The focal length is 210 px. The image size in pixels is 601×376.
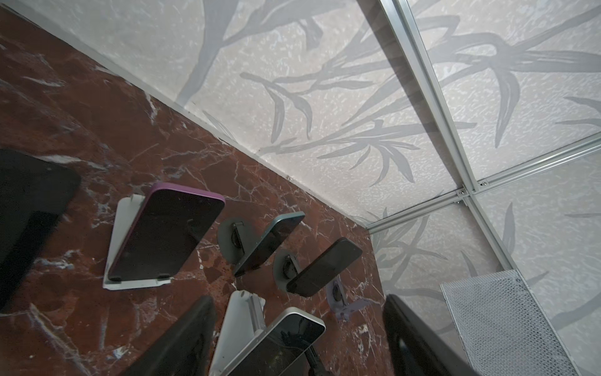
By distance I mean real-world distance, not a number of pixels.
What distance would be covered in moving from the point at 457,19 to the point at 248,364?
583 mm

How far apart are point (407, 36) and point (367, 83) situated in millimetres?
107

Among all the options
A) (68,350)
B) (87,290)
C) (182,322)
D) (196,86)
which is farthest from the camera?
(196,86)

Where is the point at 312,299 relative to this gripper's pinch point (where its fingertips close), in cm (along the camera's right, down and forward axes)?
(3.0, 18.6, 38.6)

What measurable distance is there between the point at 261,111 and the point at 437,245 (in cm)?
72.4

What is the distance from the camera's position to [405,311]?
79 millimetres

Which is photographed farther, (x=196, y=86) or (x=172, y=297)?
(x=196, y=86)

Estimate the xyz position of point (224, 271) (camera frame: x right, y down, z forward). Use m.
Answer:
(-0.126, 0.132, 0.354)

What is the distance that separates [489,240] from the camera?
63.6 centimetres

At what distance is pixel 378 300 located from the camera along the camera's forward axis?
0.71 metres

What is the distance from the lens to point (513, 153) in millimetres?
619

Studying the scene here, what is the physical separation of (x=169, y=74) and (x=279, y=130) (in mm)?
240

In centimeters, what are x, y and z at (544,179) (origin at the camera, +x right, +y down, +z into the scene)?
(72.2, -2.1, 61.9)

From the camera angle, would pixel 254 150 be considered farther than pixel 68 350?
Yes

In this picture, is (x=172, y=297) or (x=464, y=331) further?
(x=464, y=331)

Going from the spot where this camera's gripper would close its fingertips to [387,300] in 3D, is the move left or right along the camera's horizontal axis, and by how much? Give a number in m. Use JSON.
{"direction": "right", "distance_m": 0.039}

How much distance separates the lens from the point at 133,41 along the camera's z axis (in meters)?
0.36

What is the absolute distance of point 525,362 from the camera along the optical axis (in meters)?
0.51

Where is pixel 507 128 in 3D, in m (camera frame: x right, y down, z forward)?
(0.540, -0.143, 0.546)

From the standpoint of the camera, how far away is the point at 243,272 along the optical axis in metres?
0.37

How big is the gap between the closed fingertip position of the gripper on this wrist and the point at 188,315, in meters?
0.04

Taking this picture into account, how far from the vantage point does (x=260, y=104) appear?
1.513 ft

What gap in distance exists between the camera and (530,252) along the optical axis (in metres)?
0.58

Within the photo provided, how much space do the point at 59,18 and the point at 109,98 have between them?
136mm

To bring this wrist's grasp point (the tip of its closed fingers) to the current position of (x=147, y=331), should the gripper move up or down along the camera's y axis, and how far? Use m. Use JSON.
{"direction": "down", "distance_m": 0.112}

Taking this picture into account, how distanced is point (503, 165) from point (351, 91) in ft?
1.90

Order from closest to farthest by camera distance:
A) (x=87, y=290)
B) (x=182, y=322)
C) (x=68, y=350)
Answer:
(x=182, y=322) → (x=68, y=350) → (x=87, y=290)
